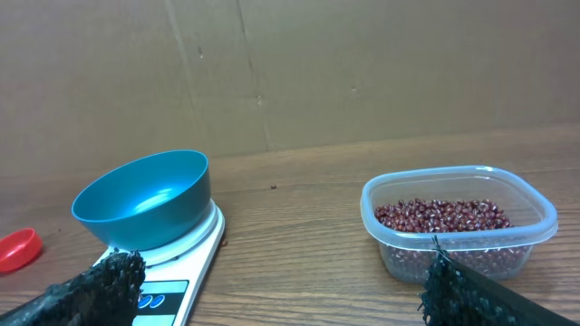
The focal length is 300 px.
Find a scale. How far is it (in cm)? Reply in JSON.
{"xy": [178, 262], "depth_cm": 34.2}
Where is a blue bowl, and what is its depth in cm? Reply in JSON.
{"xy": [136, 203], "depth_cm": 43.2}
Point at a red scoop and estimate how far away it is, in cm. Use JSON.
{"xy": [21, 244], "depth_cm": 42.9}
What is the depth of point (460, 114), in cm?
55.9
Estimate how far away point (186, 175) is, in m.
0.444
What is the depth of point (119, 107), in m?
0.662
